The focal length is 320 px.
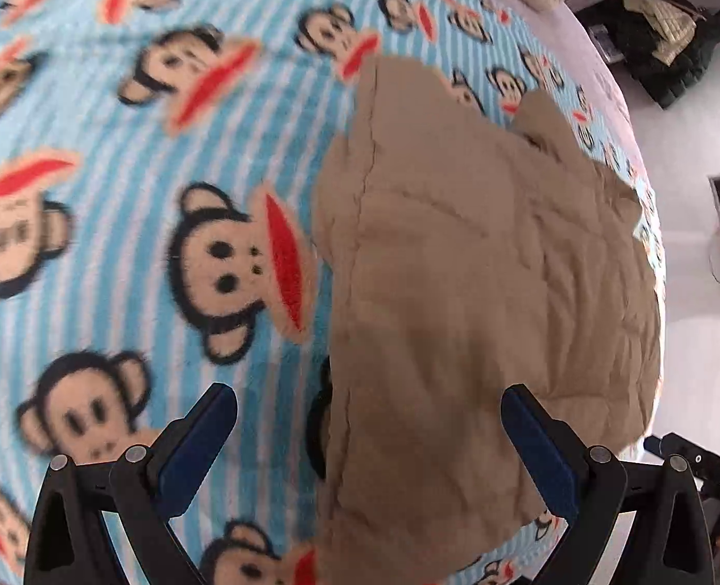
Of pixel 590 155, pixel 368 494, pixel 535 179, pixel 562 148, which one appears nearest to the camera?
pixel 368 494

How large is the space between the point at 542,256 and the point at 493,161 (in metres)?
0.056

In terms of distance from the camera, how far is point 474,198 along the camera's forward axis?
127mm

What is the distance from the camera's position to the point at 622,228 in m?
0.200

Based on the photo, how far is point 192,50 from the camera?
0.406 ft

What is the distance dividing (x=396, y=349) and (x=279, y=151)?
0.117 m

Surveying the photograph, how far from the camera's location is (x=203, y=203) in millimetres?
130

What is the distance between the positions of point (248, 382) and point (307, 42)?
20.8 cm

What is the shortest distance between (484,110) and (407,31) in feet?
0.346

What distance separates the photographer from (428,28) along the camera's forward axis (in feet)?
0.747

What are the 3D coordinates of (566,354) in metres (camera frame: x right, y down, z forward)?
(0.120, 0.036, 0.155)

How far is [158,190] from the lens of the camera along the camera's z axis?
4.70 inches

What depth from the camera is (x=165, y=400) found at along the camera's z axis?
115 mm

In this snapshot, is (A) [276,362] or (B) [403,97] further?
(A) [276,362]

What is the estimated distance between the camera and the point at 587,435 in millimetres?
166

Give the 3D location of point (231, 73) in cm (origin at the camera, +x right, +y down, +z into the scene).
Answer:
(-7.2, -12.2, 13.7)

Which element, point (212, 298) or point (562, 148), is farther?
point (562, 148)

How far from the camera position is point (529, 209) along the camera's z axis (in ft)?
0.503

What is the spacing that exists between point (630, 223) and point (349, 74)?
0.345 metres

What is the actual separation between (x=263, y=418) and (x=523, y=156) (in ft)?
0.675

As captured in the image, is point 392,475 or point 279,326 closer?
point 392,475

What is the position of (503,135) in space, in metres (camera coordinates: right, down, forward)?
(0.085, -0.094, 0.160)

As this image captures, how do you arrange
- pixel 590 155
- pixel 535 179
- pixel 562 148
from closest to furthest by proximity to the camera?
1. pixel 535 179
2. pixel 562 148
3. pixel 590 155
